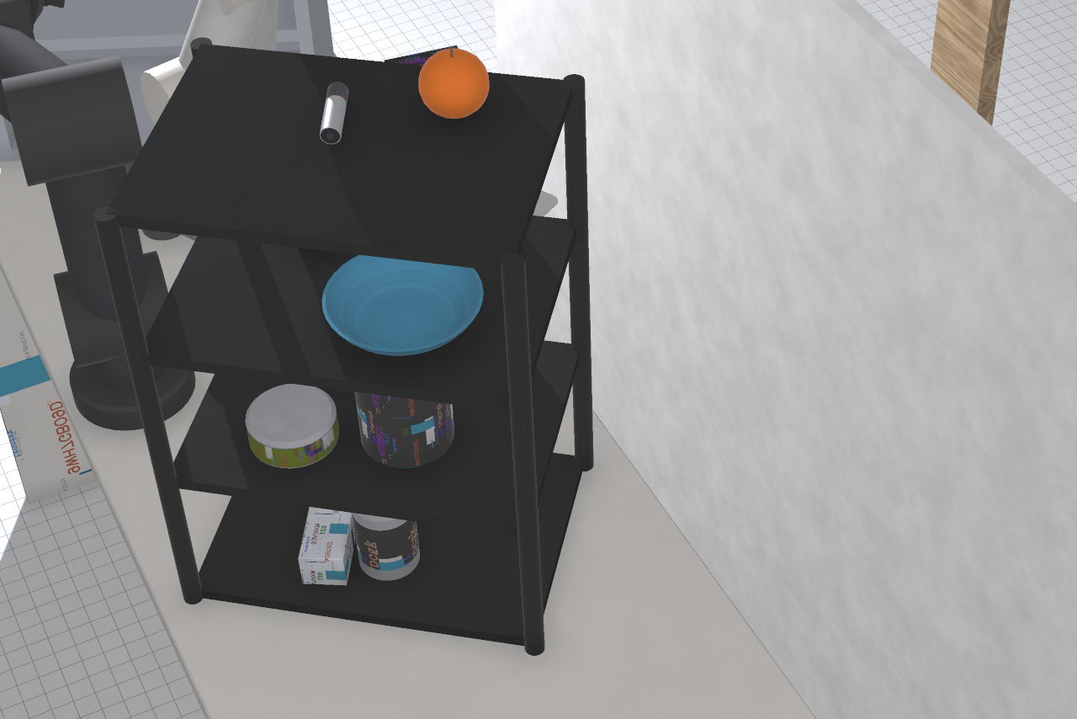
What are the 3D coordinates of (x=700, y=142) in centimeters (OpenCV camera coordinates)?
(19.6, -26.2, 251.3)

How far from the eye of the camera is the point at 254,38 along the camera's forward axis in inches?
85.07

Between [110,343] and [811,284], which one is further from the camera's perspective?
[811,284]

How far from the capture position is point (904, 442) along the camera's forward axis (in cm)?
227.7

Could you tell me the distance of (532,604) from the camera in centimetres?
192.9

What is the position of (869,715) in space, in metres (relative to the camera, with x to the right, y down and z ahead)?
(0.417, 0.448, 2.619)

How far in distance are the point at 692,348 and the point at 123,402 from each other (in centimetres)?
85.5

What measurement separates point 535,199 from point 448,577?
48.4cm

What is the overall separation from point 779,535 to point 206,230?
3.946 feet

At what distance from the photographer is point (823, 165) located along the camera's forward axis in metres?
2.235

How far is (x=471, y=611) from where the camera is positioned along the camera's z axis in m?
2.007

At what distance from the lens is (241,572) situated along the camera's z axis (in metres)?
2.052

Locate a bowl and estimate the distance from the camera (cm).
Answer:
(400, 304), 184.9 cm

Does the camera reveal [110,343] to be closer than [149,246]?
Yes

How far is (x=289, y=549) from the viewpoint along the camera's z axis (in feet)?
6.800

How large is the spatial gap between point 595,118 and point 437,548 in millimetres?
917

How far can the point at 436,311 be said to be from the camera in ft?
6.038

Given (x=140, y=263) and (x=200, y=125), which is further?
(x=140, y=263)
